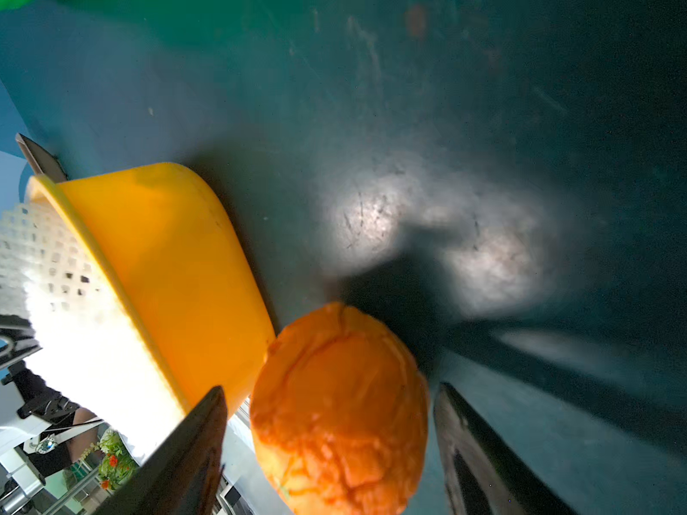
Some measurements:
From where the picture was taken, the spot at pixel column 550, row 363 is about 9.1cm away.
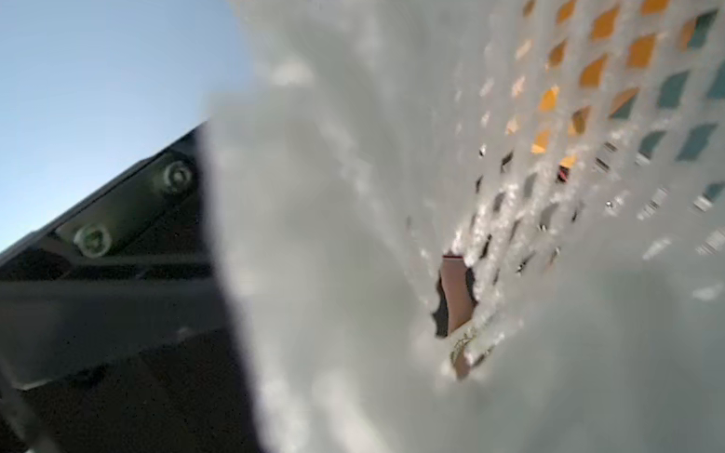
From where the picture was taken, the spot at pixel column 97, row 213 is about 13.7cm away.
